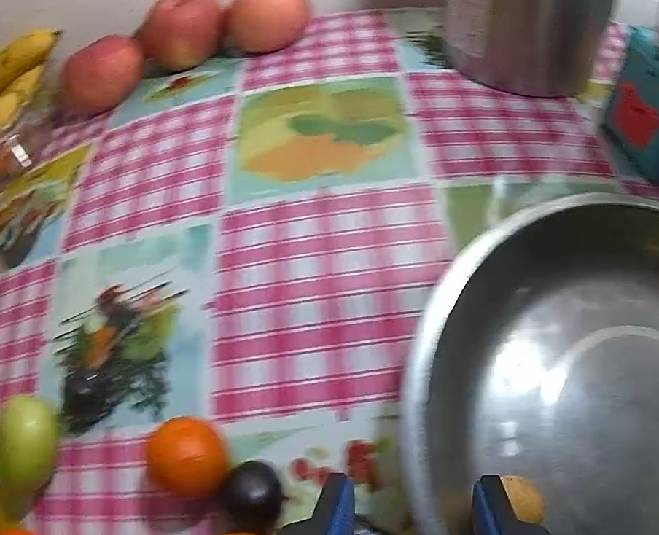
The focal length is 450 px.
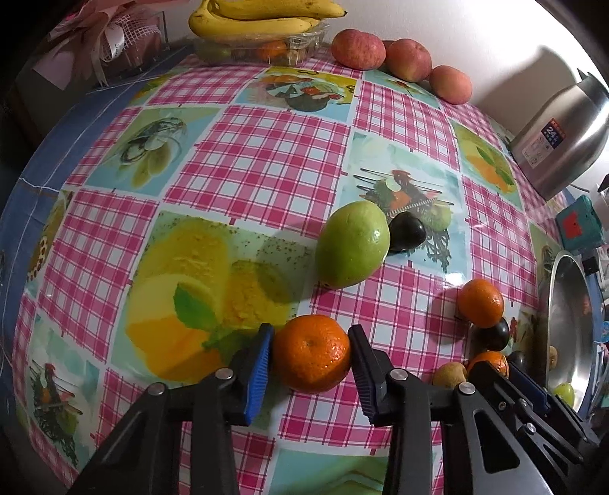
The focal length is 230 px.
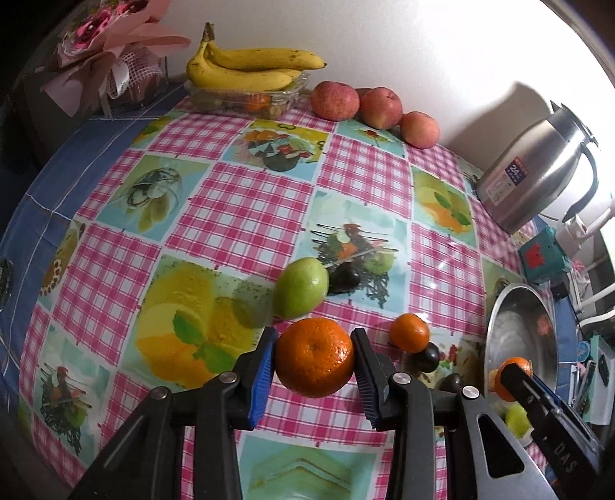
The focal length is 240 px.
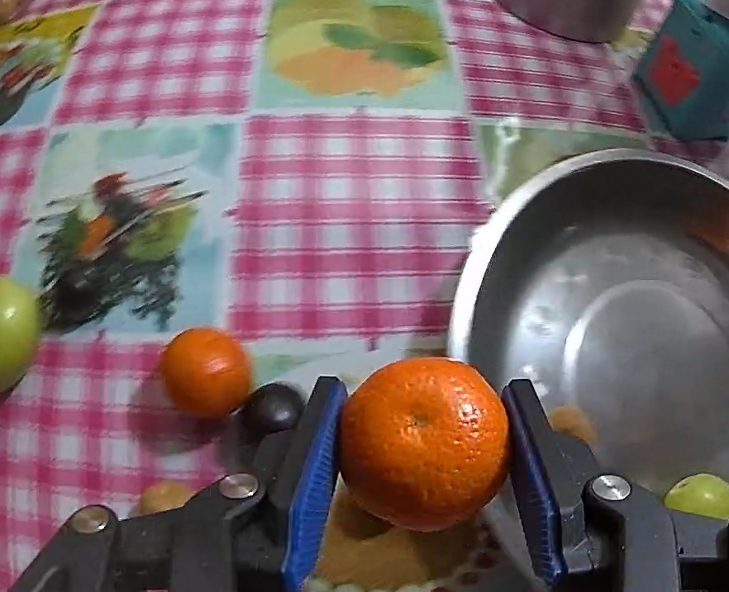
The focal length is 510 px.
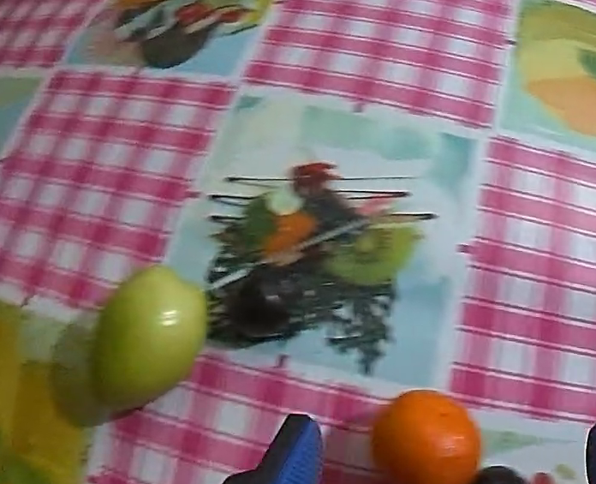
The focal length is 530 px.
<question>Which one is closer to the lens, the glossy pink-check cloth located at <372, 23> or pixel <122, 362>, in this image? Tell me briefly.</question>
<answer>Pixel <122, 362> is closer.</answer>
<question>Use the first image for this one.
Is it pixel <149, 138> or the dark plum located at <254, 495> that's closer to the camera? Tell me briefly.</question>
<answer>The nearer one is the dark plum located at <254, 495>.</answer>
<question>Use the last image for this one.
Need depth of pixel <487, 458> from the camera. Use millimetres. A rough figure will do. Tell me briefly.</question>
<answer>About 166 mm from the camera.</answer>
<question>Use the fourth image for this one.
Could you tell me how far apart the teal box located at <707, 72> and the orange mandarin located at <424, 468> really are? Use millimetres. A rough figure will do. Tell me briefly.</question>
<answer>Just about 286 mm.</answer>
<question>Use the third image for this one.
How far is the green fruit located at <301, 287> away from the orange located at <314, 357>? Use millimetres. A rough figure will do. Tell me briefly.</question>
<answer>I'd say 82 mm.</answer>
